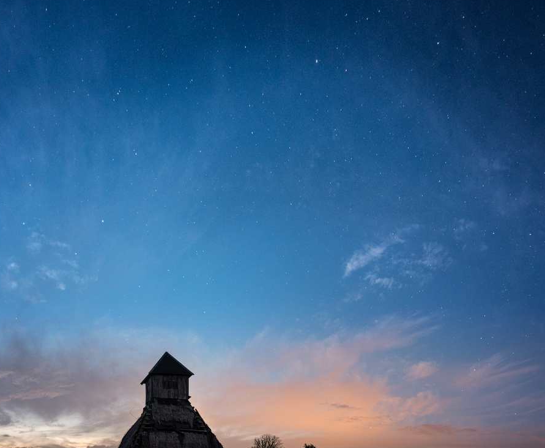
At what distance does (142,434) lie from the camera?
78.3 feet

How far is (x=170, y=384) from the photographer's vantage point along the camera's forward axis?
27.8 meters

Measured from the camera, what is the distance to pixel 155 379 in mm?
27677

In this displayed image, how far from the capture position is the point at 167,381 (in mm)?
27816

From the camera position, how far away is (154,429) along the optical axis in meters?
24.5

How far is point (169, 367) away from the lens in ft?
93.4

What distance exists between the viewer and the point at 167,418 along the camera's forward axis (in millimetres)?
25682

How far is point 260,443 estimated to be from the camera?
50866 millimetres

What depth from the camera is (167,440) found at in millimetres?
24172
